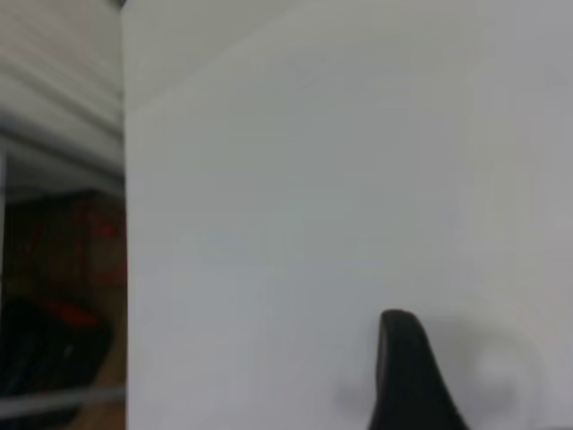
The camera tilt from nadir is 22°.
